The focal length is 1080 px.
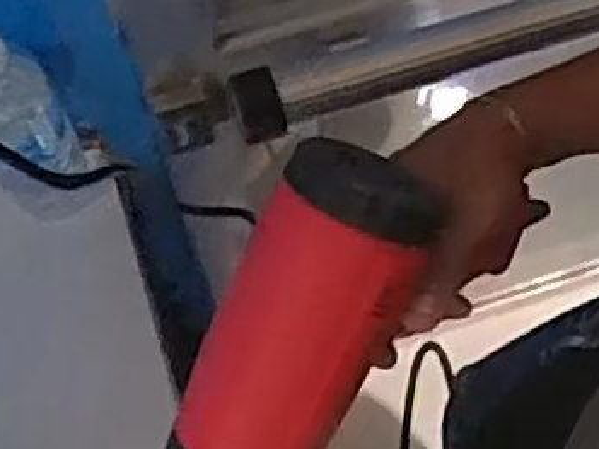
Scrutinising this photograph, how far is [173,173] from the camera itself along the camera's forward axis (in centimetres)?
86.3

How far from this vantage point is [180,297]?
1.156m

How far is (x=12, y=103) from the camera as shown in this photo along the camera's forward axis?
2.159ft

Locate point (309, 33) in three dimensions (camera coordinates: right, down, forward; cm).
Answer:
(0.6, -12.1, 67.5)

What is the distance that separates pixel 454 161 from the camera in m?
0.511

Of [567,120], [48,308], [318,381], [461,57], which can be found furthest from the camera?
[48,308]

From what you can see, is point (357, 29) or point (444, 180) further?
point (357, 29)

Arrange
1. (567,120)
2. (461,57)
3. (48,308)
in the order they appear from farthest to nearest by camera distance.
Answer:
(48,308) > (461,57) > (567,120)

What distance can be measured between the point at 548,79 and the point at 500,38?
4.31 inches

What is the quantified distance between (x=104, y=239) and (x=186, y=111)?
0.168 meters

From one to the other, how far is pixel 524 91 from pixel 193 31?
217mm

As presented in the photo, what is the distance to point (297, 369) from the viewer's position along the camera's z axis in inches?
18.78

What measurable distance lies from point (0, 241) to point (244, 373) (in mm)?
379

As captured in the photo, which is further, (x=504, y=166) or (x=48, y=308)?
(x=48, y=308)

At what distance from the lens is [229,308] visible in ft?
1.573

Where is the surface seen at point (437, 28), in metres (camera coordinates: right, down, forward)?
(0.086, -0.123, 0.667)

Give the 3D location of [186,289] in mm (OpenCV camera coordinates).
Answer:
(-119, 68, 1140)

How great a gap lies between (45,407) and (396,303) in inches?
17.84

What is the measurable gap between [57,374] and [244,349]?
39.3 centimetres

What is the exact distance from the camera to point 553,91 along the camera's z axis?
54.8 cm

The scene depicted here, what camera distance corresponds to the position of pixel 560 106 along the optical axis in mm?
548

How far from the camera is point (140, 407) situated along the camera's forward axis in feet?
2.768

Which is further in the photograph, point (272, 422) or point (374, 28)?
point (374, 28)
